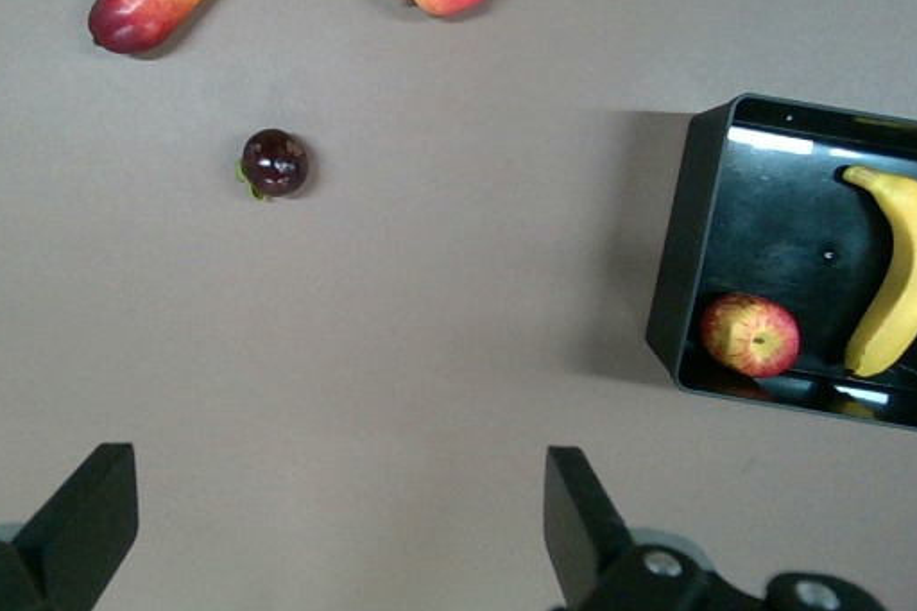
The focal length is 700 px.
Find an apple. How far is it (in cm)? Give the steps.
Position in the image: (749, 332)
Edges: (733, 367), (766, 300)
Size in the image = sqrt((766 - 733)^2 + (367 - 300)^2) = 75 px
Physical size ≈ 6.4 cm
Distance from the camera = focal length * physical size / size in the image = 700 * 6.4 / 75 = 59.7 cm
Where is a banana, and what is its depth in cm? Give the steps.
Position in the image: (905, 301)
Edges: (895, 173), (899, 356)
Size in the image = sqrt((899 - 895)^2 + (356 - 173)^2) = 183 px
Physical size ≈ 16.0 cm
Distance from the camera = focal length * physical size / size in the image = 700 * 16.0 / 183 = 61.2 cm
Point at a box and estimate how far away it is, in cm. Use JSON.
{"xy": [765, 221], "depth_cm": 63.9}
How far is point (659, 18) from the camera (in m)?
0.63
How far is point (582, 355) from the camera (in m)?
0.66
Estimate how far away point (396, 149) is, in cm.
65.0
